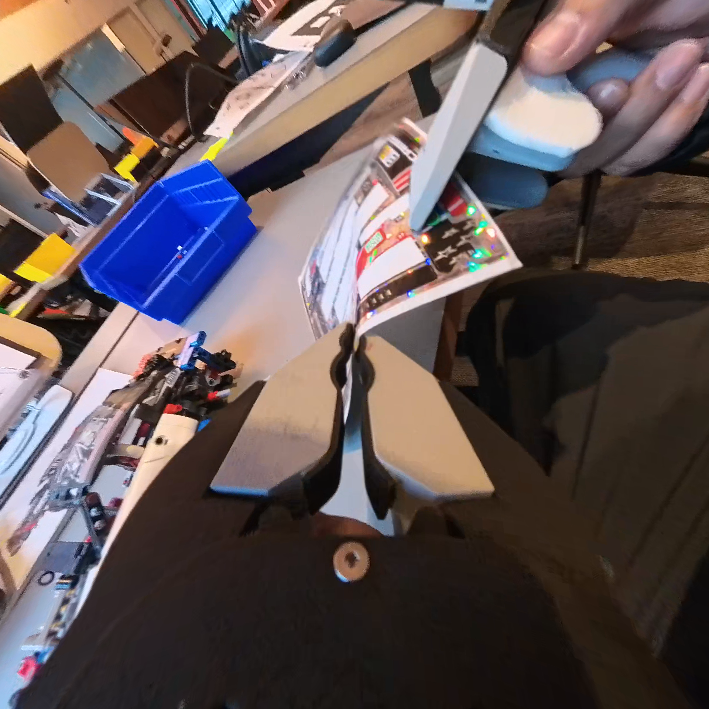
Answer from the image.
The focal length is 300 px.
[request] From the viewpoint of this shot, is the grey table located at 264,307 under 50 cm away? (yes/no)
[reply] yes
[request] Quick one: depth of the shiny holographic sticker sheet located at 387,264? (in cm)
[reply] 14.3
[request] Depth of the partly built lego car located at 184,387 from the viewer? (in cm)
[reply] 24.0
[request] The spot at pixel 443,534 — depth? (in cm)
[reply] 5.7
[request] Looking at this photo, what's the depth of the blue bin located at 168,249? (in cm)
[reply] 60.3
[request] Between the shiny holographic sticker sheet located at 387,264 and the blue bin located at 168,249, what's the distance? (in cm)
[reply] 62.8
[request] Can you measure the grey table located at 264,307 to the spot at pixel 646,197? (in cm)
[reply] 117.5
